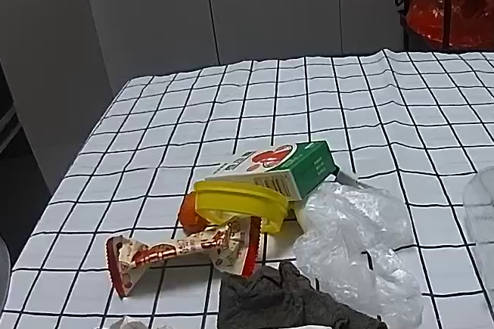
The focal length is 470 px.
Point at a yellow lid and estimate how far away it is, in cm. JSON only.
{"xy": [219, 200], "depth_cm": 31.9}
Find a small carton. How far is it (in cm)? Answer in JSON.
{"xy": [294, 169], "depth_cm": 33.0}
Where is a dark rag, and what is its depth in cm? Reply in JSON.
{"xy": [269, 299], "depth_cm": 26.2}
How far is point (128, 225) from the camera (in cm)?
38.7
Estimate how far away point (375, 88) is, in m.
0.558
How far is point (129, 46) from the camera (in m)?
1.215
